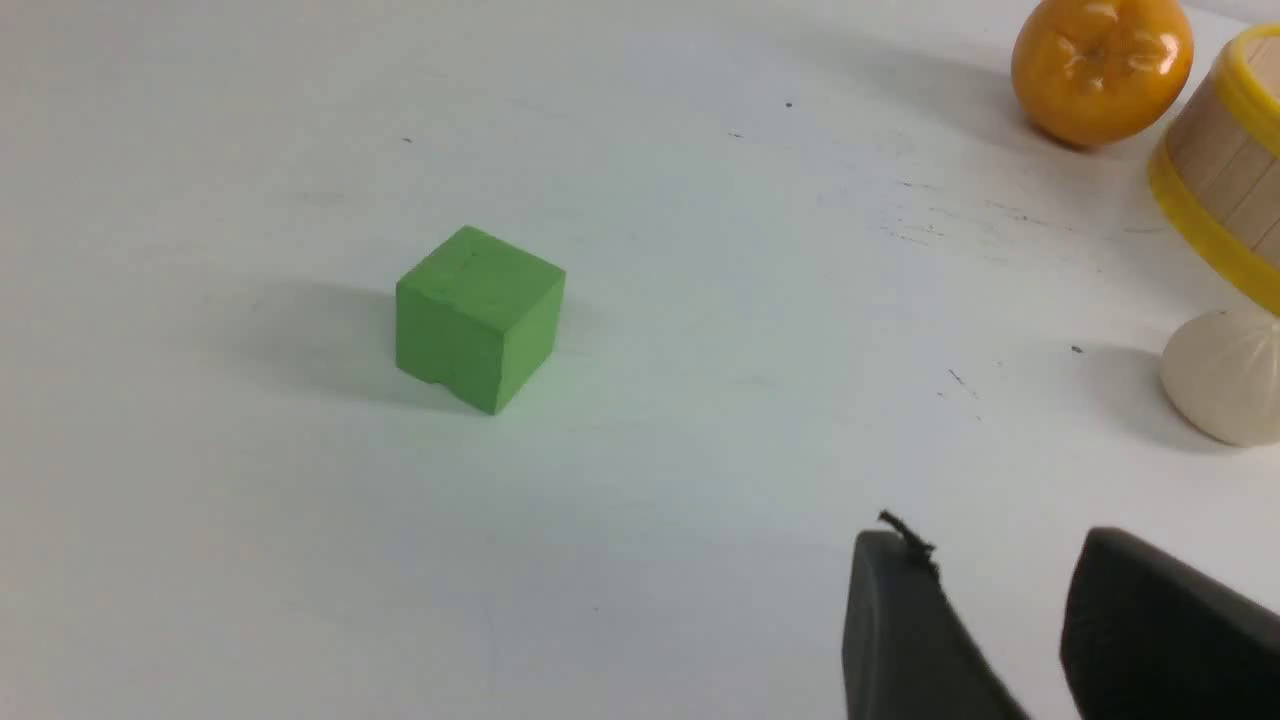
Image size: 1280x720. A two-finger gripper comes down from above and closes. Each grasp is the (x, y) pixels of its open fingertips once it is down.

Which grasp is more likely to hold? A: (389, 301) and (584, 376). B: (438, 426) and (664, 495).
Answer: A

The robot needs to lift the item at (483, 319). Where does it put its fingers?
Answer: [[363, 325], [583, 378]]

